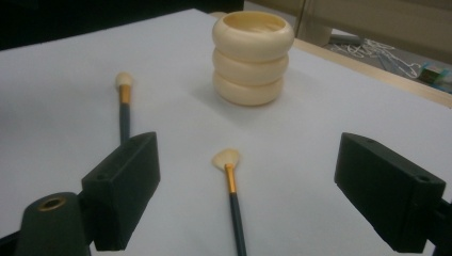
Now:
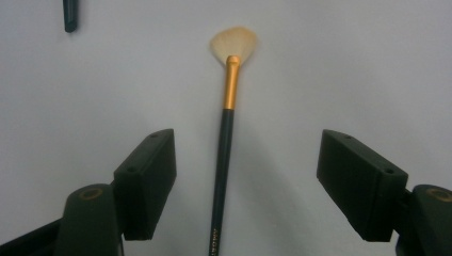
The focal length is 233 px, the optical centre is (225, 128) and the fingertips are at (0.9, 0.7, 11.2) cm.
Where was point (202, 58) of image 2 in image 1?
[207, 169]
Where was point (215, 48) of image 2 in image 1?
[215, 162]
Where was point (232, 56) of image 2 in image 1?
[227, 163]
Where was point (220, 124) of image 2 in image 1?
[229, 205]
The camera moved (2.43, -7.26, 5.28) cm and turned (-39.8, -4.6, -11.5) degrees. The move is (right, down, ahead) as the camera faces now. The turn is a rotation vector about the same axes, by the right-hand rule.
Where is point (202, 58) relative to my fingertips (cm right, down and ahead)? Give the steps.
In image 1: (207, 169)
Lens distortion: small
With the camera's turn undone = (207, 169) rotated by (39.8, 4.6, 11.5) degrees = (235, -7)
Disparity in y = -7 - 58 = -65 px
Pixels from centre = -7 - 128 = -135 px
Depth = (focal length * move down - pixels from centre * move ahead) / disparity = (233 * (-7.26) - (-135) * 5.28) / (-65) = (-1691.58 - (-712.8)) / (-65) = -978.78 / (-65) = 15.1 cm
Right of the camera = (x - centre x) * depth / focal length = (202 - 225) * 15.1 / 233 = -1.5 cm
Down from the camera = (y - centre y) * depth / focal length = (58 - 128) * 15.1 / 233 = -4.5 cm
Offset = (right, down, depth) - fingertips = (-1.5, -4.5, 15.1) - (0.9, 0.7, 11.2) = (-2.4, -5.2, 3.9) cm
If I closed now, would that point be between the fingertips? no
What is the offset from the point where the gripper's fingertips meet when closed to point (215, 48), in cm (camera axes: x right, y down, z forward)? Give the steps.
In image 1: (215, 162)
Lens distortion: small
With the camera's turn undone = (215, 162) rotated by (39.8, 4.6, 11.5) degrees = (245, -15)
Disparity in y = -15 - 48 = -63 px
Pixels from centre = -15 - 128 = -143 px
Depth = (focal length * move down - pixels from centre * move ahead) / disparity = (233 * (-7.26) - (-143) * 5.28) / (-63) = (-1691.58 - (-755.04)) / (-63) = -936.54 / (-63) = 14.9 cm
Right of the camera = (x - centre x) * depth / focal length = (215 - 225) * 14.9 / 233 = -0.6 cm
Down from the camera = (y - centre y) * depth / focal length = (48 - 128) * 14.9 / 233 = -5.1 cm
Offset = (right, down, depth) - fingertips = (-0.6, -5.1, 14.9) - (0.9, 0.7, 11.2) = (-1.5, -5.8, 3.7) cm
If I closed now, would that point be between the fingertips? no
